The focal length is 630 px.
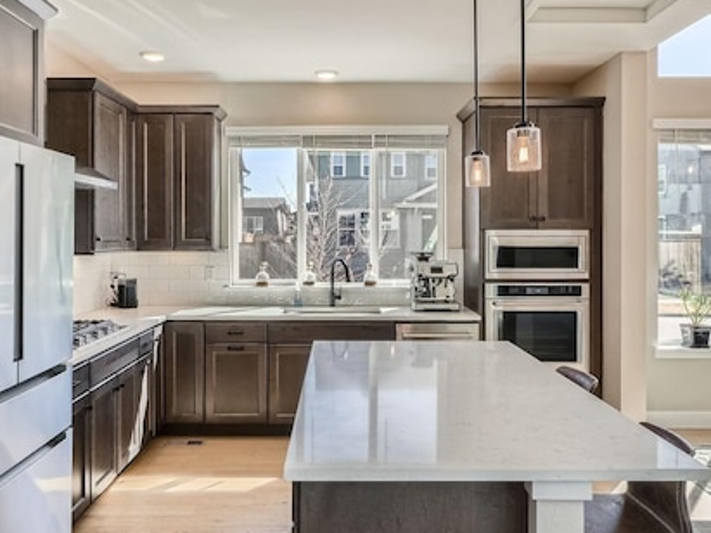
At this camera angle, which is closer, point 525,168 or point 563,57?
point 525,168

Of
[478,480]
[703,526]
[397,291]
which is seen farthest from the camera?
[397,291]

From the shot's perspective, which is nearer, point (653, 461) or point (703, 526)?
point (653, 461)

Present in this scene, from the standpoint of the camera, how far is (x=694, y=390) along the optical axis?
16.1 feet

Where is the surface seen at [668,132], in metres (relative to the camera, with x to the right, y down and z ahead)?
(2.35, -1.01, 4.80)

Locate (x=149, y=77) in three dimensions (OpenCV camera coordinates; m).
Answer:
(-1.62, -1.49, 4.85)

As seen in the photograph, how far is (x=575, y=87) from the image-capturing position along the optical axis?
5140 mm

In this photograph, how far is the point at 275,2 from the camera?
3297 millimetres

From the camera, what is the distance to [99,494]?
333 centimetres

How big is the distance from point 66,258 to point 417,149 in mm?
3309

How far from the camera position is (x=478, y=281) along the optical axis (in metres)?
4.70

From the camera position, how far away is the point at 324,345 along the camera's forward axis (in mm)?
3148

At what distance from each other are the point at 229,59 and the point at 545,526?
12.3 ft

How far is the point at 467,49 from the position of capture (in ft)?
13.7

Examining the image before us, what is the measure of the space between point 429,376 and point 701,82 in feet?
12.2

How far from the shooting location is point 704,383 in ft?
16.1

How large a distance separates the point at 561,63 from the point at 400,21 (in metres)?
1.57

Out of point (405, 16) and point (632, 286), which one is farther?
point (632, 286)

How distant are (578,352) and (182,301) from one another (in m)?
3.06

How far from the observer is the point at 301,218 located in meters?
5.20

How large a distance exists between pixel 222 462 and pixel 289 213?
2.06 meters

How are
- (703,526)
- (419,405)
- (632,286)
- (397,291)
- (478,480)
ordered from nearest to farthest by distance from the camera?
1. (478,480)
2. (419,405)
3. (703,526)
4. (632,286)
5. (397,291)

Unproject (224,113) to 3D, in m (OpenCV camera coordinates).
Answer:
(-1.04, -1.21, 4.90)
